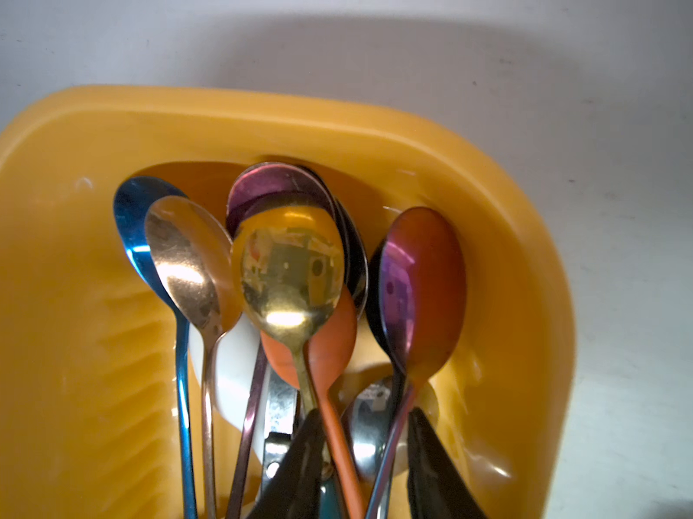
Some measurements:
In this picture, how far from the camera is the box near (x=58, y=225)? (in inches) around 3.7 in
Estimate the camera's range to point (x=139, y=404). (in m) around 0.137 m
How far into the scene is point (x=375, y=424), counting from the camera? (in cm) around 11.1 cm
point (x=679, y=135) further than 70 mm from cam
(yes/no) yes
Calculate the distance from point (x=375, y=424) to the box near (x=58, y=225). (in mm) around 123 mm
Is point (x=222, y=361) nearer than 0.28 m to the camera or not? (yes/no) yes
